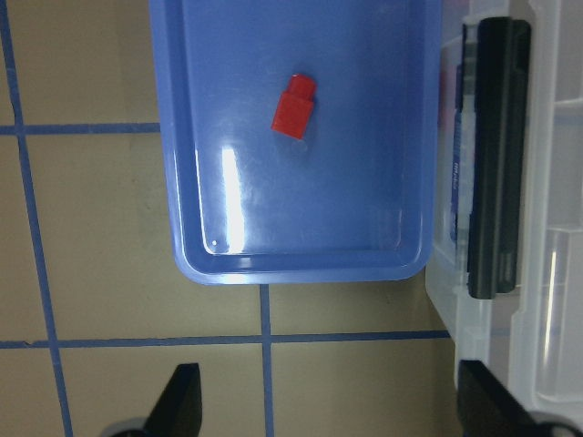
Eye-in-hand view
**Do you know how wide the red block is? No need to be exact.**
31 mm

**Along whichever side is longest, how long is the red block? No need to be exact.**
58 mm

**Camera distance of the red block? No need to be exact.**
396 mm

